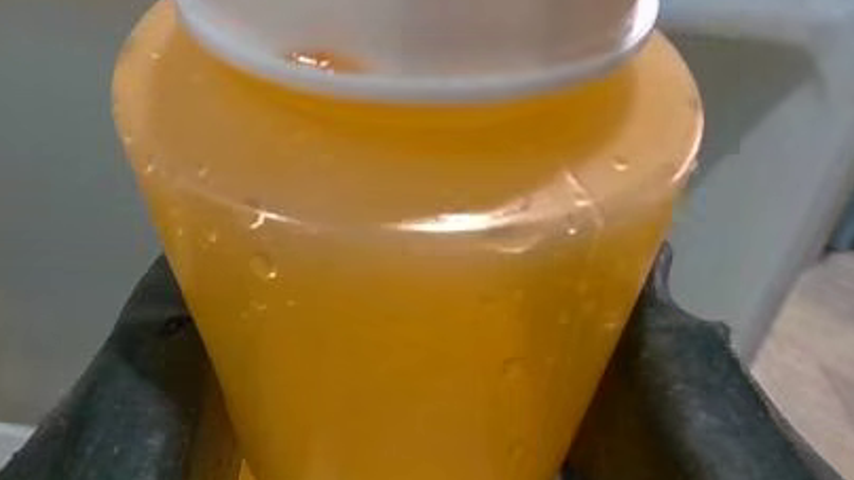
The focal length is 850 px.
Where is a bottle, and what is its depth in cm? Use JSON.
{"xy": [406, 108], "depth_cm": 5.8}
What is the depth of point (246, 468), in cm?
8.1
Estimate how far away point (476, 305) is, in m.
0.06
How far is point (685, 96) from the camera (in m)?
0.07
